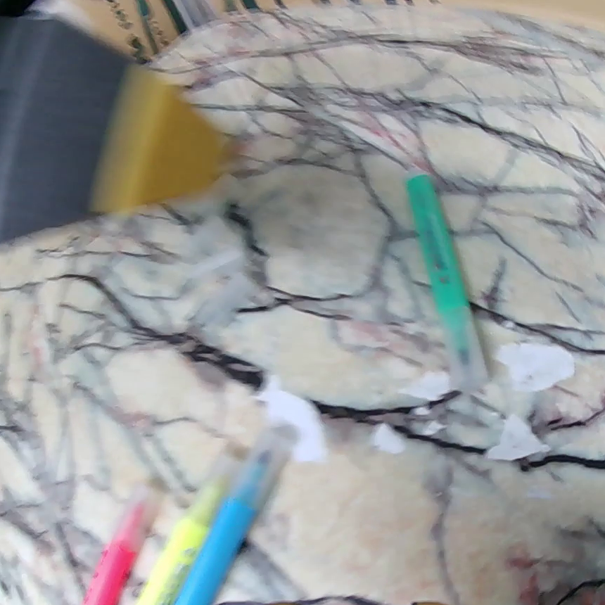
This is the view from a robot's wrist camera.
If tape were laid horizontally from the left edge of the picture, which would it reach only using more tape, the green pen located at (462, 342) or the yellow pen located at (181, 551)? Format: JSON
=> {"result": "the green pen"}
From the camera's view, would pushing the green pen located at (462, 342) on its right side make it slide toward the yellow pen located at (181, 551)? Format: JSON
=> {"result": "yes"}
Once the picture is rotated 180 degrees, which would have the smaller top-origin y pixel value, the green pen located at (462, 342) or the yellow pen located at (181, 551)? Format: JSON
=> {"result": "the yellow pen"}
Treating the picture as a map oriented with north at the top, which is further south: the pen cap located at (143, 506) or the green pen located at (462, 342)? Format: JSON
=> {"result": "the pen cap"}
